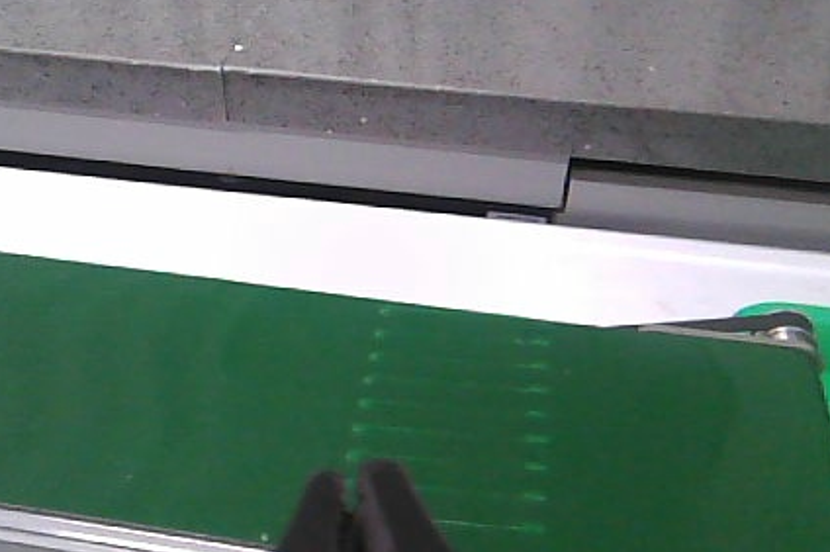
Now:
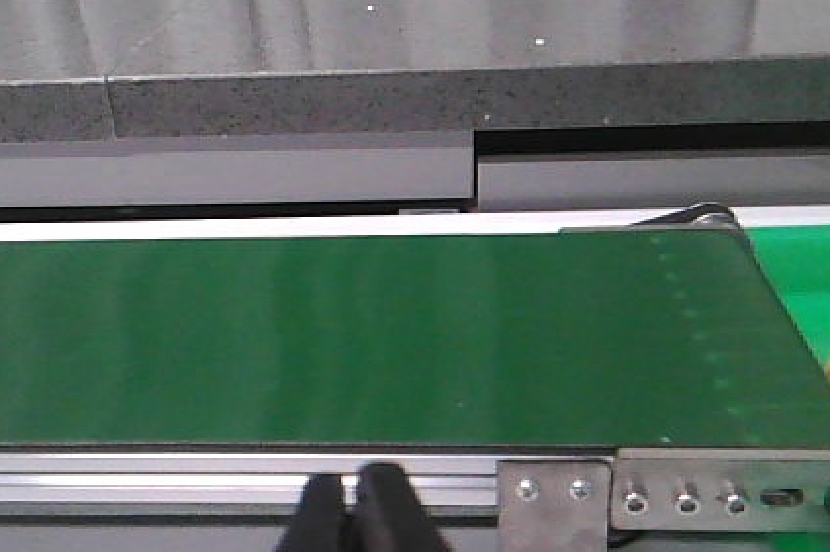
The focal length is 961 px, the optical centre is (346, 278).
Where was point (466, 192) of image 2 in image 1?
[556, 203]
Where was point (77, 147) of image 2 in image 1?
[187, 122]
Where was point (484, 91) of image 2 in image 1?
[588, 122]
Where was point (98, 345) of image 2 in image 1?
[218, 416]
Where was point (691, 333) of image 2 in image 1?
[748, 481]
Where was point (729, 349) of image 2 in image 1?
[779, 506]
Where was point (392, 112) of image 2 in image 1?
[494, 131]
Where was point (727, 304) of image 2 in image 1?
[786, 448]
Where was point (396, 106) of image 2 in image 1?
[499, 126]
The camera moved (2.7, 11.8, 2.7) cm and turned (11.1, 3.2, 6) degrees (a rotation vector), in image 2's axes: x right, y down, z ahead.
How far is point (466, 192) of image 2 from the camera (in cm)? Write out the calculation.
Match in image 1: (556, 203)
Lens distortion: small
Without the rotation = (556, 203) rotated by (-11.1, -3.2, -6) degrees = (501, 371)
Parallax in y = 371 - 192 = 179 px
Pixels from centre = 371 - 278 = 93 px
Depth = (focal length · move down - pixels from centre · move ahead) / parallax = (961 · 11.8 - 93 · 2.7) / 179 = (11339.8 - 251.1) / 179 = 11088.7 / 179 = 61.9 cm
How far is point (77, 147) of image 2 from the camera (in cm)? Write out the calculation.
Match in image 1: (187, 122)
Lens distortion: small
Without the rotation = (187, 122) rotated by (-11.1, -3.2, -6) degrees = (127, 329)
Parallax in y = 329 - 147 = 182 px
Pixels from centre = 329 - 278 = 51 px
Depth = (focal length · move down - pixels from centre · move ahead) / parallax = (961 · 11.8 - 51 · 2.7) / 182 = (11339.8 - 137.7) / 182 = 11202.1 / 182 = 61.6 cm
